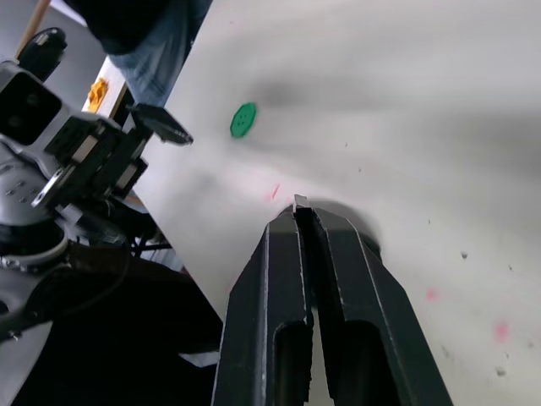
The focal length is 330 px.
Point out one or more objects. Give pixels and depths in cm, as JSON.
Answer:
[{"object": "small green disc", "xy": [244, 120], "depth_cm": 40.1}]

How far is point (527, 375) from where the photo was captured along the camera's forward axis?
14.2 centimetres

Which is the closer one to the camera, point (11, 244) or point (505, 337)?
point (505, 337)

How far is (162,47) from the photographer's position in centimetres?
95.5

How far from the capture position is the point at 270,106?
373mm

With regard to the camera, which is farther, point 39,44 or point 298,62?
point 298,62

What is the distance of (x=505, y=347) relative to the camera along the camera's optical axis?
150mm

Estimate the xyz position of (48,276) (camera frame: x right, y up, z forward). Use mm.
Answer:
(-241, -85, 352)

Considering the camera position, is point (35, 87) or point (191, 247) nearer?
point (35, 87)

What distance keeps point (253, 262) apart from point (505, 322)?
146mm

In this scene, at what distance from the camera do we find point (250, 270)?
7.1 cm

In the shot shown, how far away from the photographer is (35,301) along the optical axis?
0.348 m

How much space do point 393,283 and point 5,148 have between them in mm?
332

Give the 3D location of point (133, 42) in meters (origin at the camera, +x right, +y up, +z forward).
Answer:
(-0.387, 0.434, 0.918)

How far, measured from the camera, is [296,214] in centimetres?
9.6

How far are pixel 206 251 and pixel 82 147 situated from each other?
0.602 feet

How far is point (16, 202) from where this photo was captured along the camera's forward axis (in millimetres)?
287

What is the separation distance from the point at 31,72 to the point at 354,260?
242 millimetres
